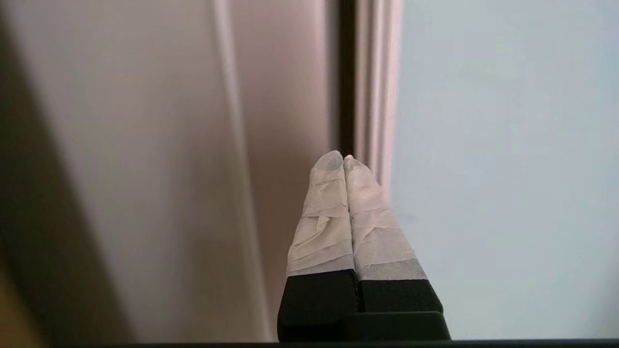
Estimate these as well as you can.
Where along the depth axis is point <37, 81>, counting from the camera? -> 15.8 cm
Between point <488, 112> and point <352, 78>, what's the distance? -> 9.1 cm
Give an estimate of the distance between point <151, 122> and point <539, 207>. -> 26.0 cm
